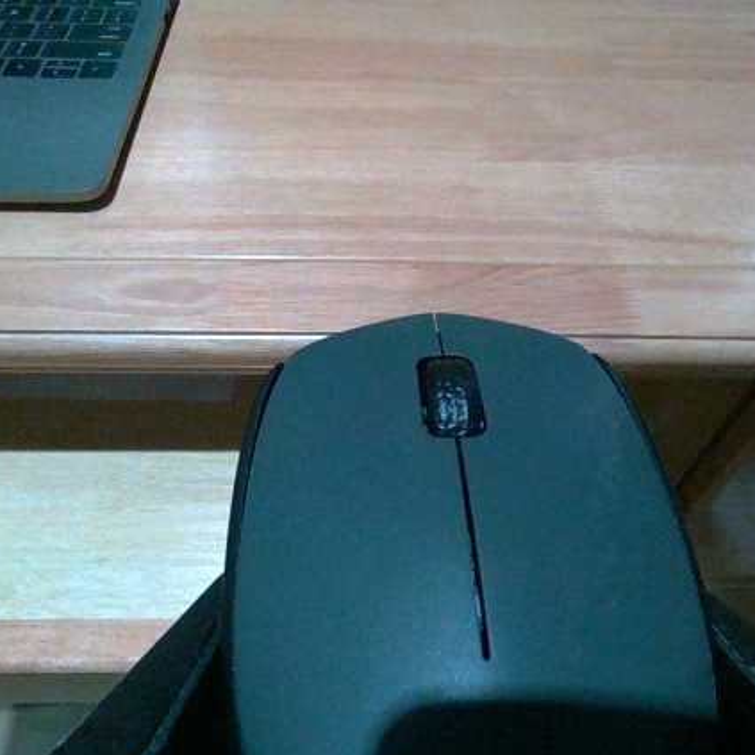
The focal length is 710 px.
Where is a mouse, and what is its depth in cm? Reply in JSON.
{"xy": [468, 655], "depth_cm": 7.4}
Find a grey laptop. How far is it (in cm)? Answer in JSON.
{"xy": [20, 88], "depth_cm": 29.9}
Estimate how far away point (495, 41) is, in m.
0.344
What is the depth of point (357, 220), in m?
0.261
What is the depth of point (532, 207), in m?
0.272
